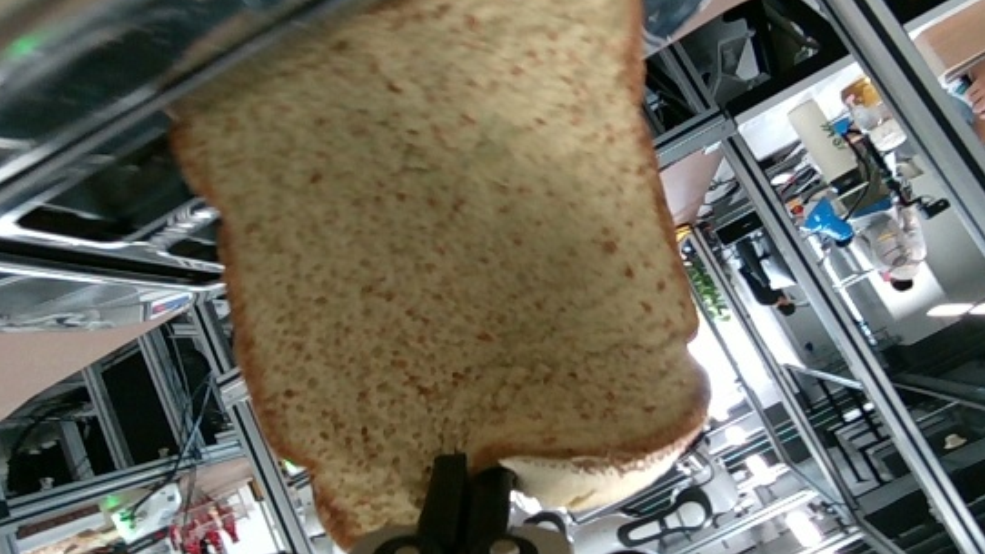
(1) Width across the bread, please.
a) 9.7 cm
b) 5.8 cm
Solution: a) 9.7 cm
